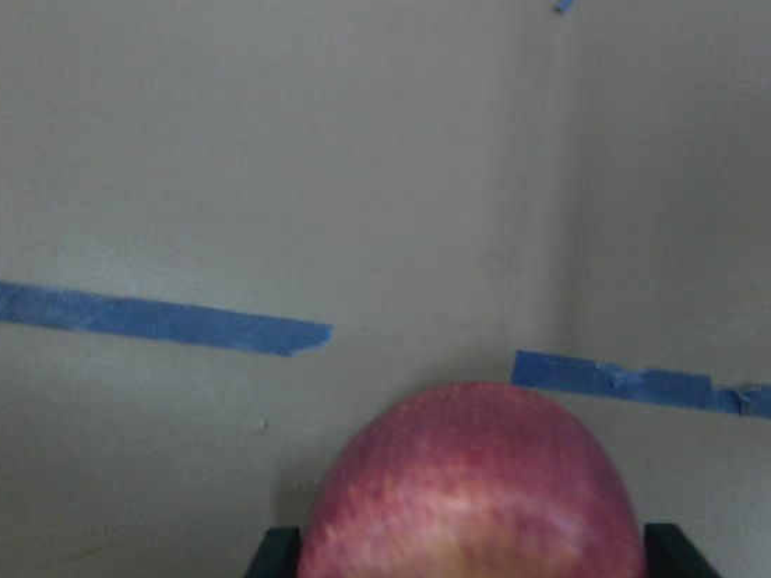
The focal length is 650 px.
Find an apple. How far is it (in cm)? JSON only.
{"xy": [472, 521], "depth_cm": 12.0}
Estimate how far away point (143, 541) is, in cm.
16.7
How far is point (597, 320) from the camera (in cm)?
18.1
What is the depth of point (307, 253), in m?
0.170
